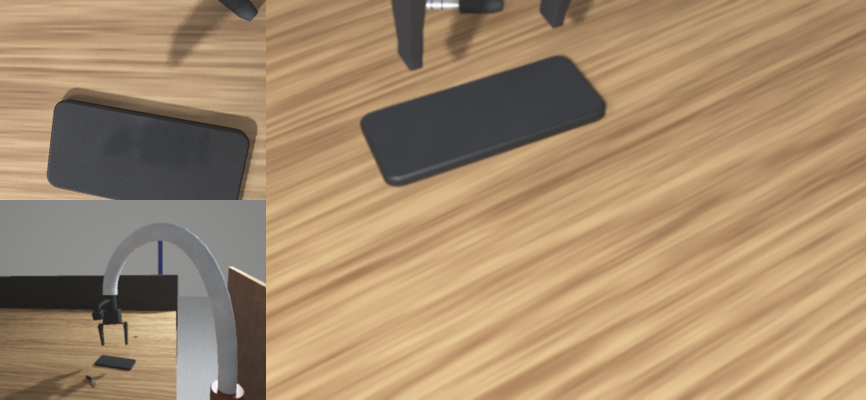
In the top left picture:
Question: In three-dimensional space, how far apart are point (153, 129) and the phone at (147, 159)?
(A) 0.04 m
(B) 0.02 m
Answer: (B)

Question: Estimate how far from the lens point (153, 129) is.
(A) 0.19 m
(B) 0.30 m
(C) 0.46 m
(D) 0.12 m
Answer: (A)

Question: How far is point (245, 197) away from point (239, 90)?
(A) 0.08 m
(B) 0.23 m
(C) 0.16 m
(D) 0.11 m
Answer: (A)

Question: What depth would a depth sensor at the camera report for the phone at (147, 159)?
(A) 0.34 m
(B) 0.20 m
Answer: (B)

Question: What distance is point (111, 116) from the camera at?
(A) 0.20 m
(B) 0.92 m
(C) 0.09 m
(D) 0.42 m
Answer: (A)

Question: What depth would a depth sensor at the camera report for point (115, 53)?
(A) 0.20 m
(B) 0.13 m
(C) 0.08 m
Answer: (A)

